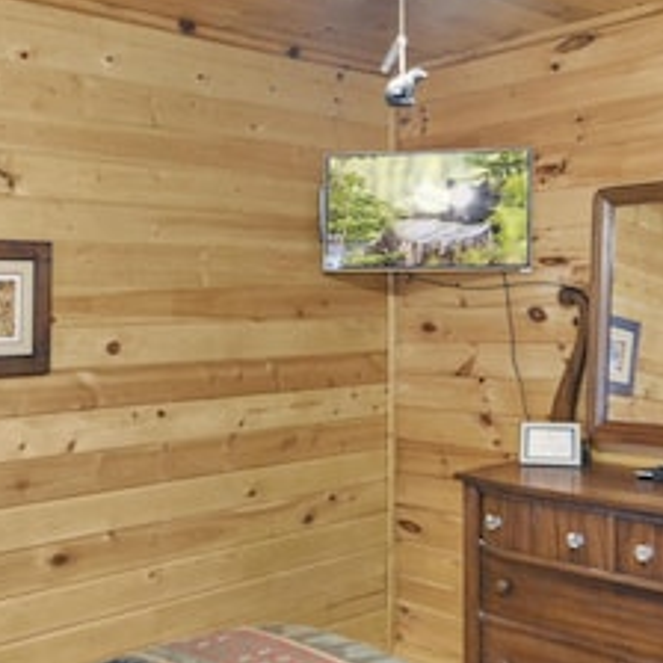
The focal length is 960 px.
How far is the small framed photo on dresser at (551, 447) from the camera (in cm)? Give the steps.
Opposite edges: (519, 444), (584, 444)
True size ≈ 20.6 cm
Size in pixels = 584 - 519 = 65 px
Depth = focal length * true size / size in pixels = 960 * 20.6 / 65 = 304.2 cm
